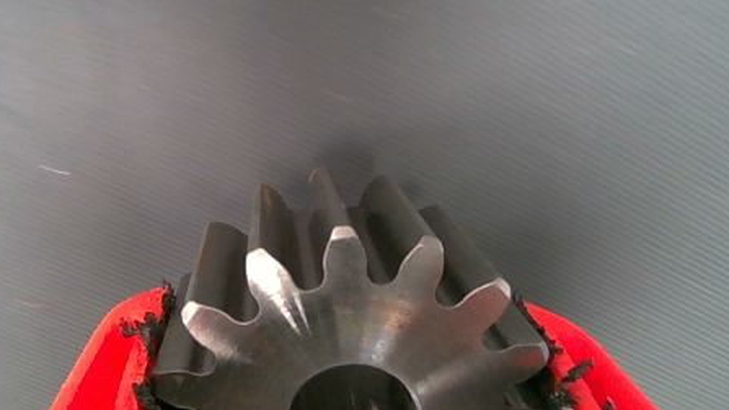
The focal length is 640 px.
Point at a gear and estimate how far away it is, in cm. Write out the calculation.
Position in the image: (353, 401)
Edge pixels: (160, 360), (545, 360)
Size in pixels = 545 − 160 = 385 px
True size ≈ 4.5 cm
Distance from the camera = focal length × true size ÷ size in pixels = 640 × 4.5 ÷ 385 = 7.5 cm
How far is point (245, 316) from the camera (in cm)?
7.4
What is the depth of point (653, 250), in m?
0.130
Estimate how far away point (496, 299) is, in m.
0.073
